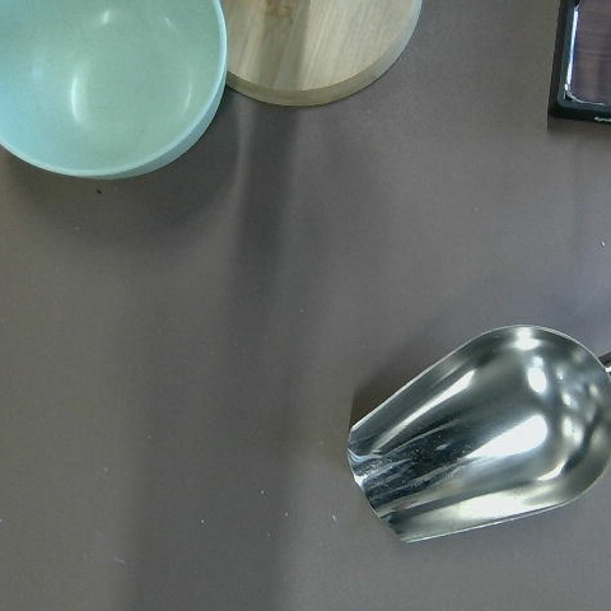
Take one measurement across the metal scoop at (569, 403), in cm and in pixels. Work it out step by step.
Actual size: about 8.2 cm
Edges: (550, 329), (591, 484)
Size in the image = sqrt((591 - 550)^2 + (484 - 329)^2) = 160 px
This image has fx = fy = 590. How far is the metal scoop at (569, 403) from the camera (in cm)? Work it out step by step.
Distance = focal length * actual size / size in the image = 590 * 8.2 / 160 = 30.2 cm
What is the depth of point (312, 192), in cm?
34.8
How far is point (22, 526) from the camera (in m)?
0.333
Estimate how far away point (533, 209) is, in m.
0.350
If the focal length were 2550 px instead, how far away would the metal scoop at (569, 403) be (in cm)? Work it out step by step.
Distance = focal length * actual size / size in the image = 2550 * 8.2 / 160 = 130.7 cm
